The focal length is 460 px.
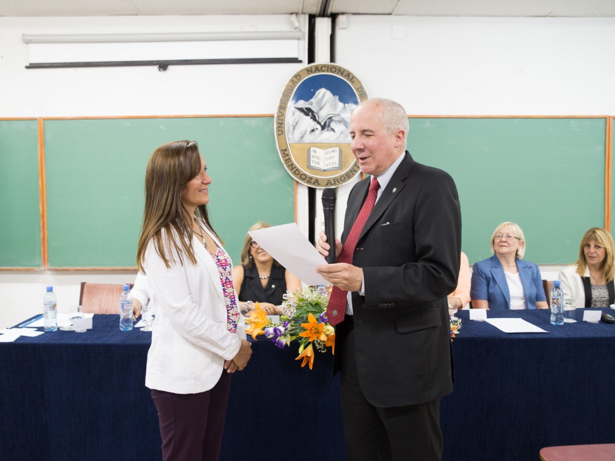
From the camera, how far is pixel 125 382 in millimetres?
2040

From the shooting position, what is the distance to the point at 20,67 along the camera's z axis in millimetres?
3729

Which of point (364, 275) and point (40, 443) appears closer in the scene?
point (364, 275)

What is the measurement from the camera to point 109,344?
203 centimetres

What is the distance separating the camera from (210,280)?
1.48 m

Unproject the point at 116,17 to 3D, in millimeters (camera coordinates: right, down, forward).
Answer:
(-1561, -1735, 3724)

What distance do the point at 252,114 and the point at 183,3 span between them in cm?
98

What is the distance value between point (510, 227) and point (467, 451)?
1.54m

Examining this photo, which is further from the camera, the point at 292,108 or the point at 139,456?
the point at 292,108

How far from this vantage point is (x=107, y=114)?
376 cm

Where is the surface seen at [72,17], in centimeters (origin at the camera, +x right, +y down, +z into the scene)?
(-192, -174, 372)

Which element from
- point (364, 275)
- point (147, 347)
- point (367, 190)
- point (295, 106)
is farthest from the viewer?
point (295, 106)

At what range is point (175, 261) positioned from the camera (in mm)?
1411

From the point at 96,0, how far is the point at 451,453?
3.82 meters

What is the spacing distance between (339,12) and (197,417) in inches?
132

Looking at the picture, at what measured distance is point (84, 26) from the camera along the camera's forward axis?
373 cm

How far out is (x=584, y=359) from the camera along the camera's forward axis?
2.11 meters

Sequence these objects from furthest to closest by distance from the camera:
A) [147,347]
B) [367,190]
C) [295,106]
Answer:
[295,106], [147,347], [367,190]

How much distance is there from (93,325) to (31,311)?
6.33 feet

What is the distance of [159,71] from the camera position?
3.74m

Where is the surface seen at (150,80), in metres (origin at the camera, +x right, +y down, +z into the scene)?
(-1.29, -1.23, 3.75)

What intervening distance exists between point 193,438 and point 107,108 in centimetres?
313
